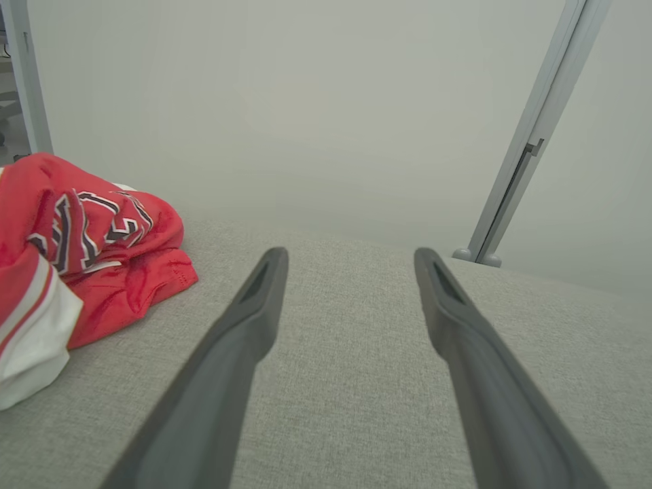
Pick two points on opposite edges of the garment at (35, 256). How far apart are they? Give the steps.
Physical size ≈ 13.4 cm
Edges: (10, 164), (66, 364)
Apparent size = sqrt((66 - 10)^2 + (364 - 164)^2) = 208 px
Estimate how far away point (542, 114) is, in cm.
60.2
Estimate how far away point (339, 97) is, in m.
0.616
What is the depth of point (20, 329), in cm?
17.6
